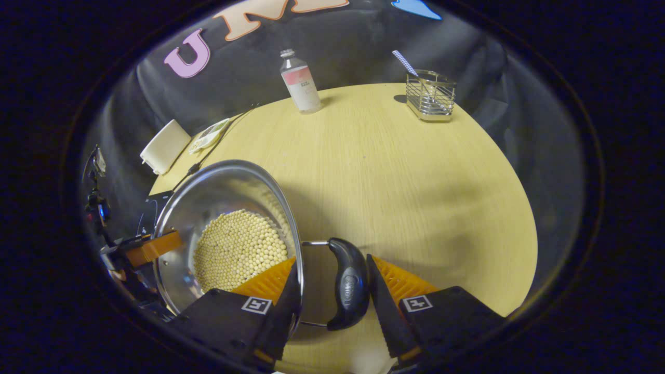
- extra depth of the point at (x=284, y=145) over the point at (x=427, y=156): 3.3 inches.
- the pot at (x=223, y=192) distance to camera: 7.8 inches.
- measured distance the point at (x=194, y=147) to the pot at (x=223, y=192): 17.5 inches.
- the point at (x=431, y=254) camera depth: 5.7 inches.
